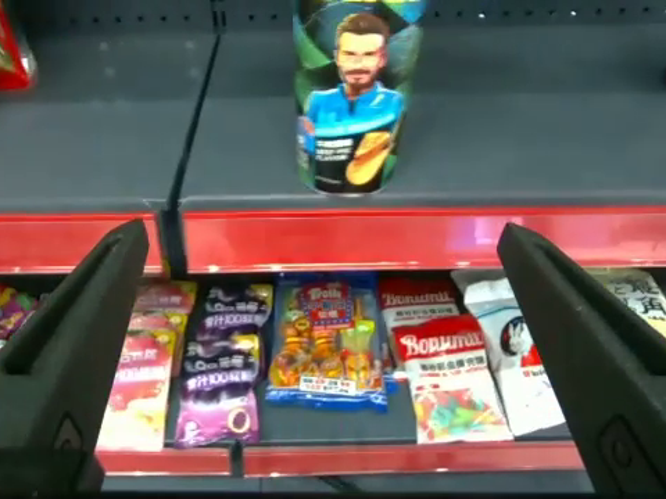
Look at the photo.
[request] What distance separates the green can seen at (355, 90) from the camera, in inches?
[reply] about 9.7 in
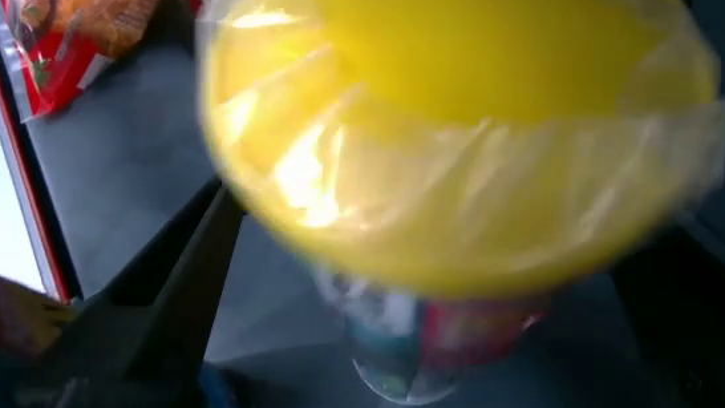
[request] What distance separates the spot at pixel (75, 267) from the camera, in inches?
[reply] about 11.2 in
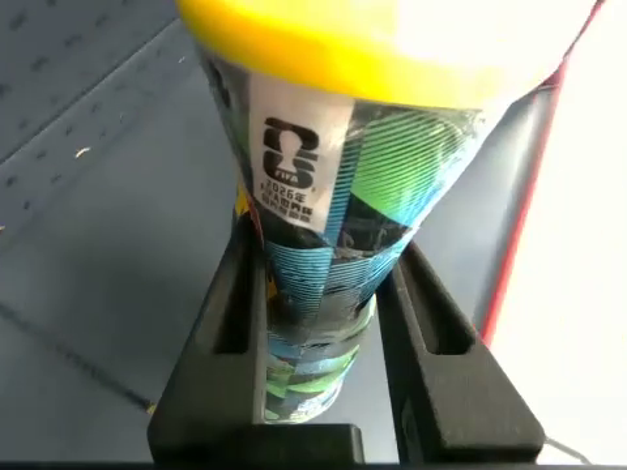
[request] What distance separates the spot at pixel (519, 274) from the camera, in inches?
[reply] about 12.5 in
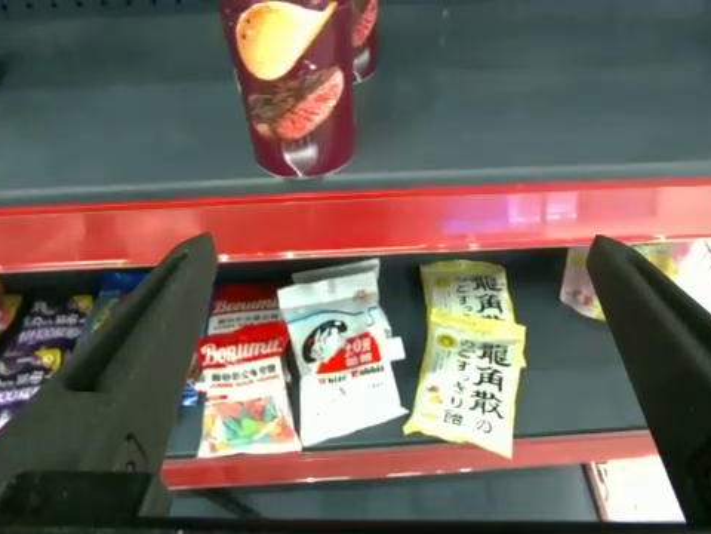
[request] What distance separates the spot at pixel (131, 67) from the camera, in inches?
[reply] about 16.7 in
